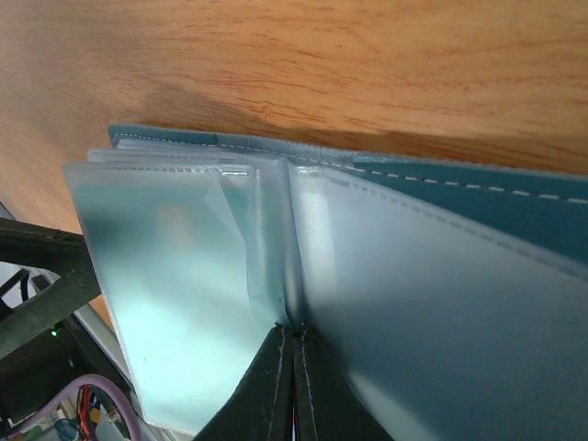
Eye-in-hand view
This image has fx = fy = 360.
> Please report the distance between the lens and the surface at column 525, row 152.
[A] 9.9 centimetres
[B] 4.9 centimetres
[B]
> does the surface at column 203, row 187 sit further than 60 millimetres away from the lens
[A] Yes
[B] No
[A]
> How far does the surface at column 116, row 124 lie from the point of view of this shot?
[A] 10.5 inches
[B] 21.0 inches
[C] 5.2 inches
[C]
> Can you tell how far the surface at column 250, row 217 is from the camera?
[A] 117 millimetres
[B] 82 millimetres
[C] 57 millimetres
[B]
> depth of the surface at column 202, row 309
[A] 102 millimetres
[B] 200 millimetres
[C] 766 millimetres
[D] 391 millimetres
[A]
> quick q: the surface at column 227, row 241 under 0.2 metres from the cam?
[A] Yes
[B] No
[A]
